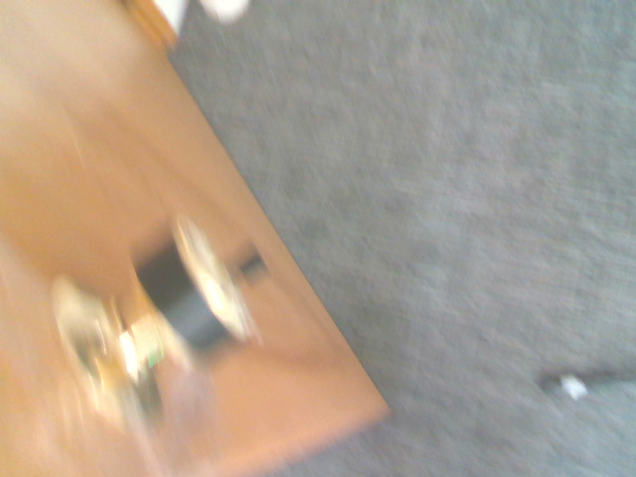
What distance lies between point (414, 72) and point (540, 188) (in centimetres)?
34.0

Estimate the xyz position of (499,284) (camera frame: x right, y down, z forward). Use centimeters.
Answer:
(33.3, 9.6, 111.9)

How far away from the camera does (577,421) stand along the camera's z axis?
3.422 ft

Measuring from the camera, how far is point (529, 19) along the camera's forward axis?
3.935ft

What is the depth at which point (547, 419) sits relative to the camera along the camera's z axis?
41.41 inches

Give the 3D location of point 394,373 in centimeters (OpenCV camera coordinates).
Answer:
(13.8, 25.9, 111.4)

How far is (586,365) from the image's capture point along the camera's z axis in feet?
3.48

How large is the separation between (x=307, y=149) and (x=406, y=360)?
18.33 inches

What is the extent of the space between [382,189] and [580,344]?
1.498 ft

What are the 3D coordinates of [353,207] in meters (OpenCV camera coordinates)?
(0.068, -0.051, 1.200)

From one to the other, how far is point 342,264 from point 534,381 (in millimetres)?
403

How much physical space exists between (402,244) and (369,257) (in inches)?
2.75

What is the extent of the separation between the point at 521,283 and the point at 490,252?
78 mm

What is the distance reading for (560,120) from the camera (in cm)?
115.7

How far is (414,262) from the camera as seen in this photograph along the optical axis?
1.16 meters

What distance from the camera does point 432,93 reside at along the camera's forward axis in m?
1.21

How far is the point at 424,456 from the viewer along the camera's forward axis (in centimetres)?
106.8

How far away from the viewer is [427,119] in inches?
47.44
